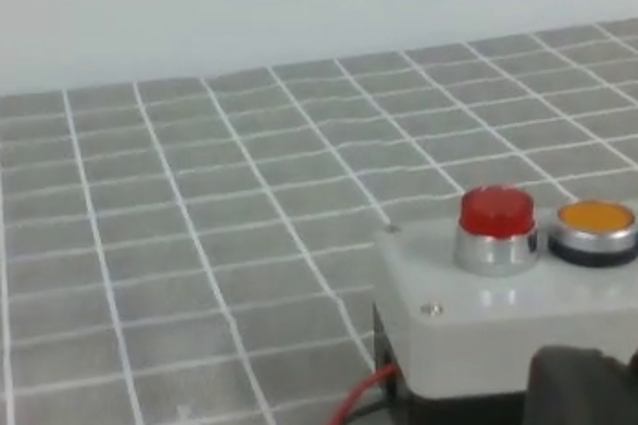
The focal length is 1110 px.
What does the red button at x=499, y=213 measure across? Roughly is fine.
~0.02 m
